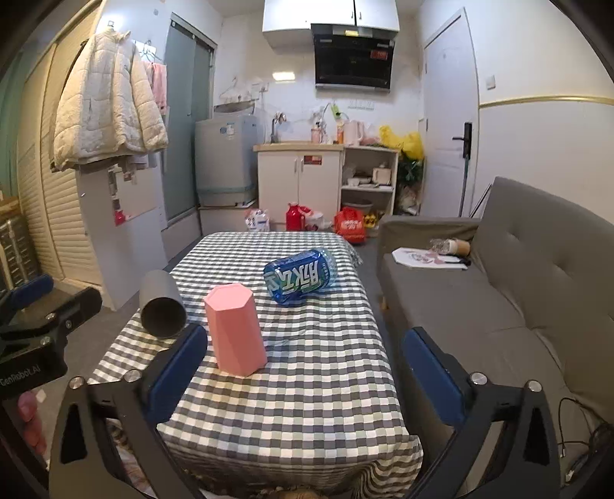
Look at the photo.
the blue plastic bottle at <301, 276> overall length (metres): 0.123
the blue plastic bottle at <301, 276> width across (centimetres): 6.8
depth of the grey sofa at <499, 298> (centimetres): 69.4
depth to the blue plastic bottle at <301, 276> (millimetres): 366
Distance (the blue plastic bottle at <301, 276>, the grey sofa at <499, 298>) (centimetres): 84.1
